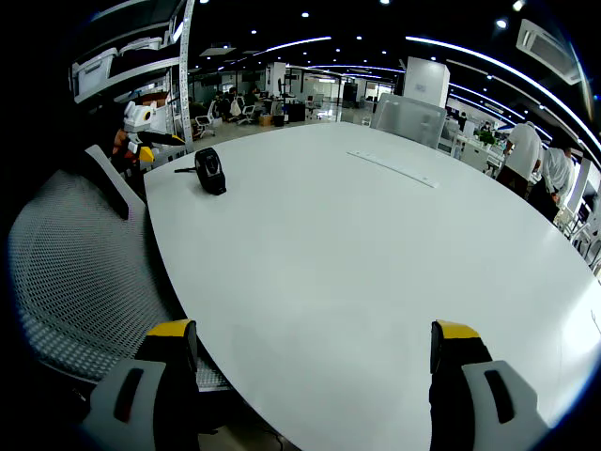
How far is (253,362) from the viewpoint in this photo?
6.07 inches

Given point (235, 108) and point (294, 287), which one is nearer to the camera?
point (294, 287)

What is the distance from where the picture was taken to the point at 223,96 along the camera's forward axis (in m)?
4.314

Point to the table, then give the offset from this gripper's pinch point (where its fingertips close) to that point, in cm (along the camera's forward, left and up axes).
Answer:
(376, 255), offset (14.4, -9.3, 2.8)

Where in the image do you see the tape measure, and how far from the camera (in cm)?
(208, 169), 36.5 cm

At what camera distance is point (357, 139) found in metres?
0.788

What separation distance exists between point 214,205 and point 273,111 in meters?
4.834

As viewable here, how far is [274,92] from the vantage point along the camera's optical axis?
4.851 m

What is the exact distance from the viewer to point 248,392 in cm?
13.0

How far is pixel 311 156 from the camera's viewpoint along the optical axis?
22.47 inches

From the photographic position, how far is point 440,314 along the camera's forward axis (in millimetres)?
192

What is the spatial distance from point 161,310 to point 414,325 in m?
0.306

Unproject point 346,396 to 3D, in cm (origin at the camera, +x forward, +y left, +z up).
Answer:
(13.1, -3.6, -14.8)

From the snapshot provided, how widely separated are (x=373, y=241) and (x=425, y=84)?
17.624 feet

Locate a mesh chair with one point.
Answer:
(66, 272)

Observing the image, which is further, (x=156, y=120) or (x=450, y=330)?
(x=156, y=120)

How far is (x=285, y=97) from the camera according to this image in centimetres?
431.9

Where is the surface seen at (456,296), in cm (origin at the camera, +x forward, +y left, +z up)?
(20.8, -20.7, -9.1)

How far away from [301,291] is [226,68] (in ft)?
23.535

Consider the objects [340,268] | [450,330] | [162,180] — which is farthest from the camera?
[162,180]
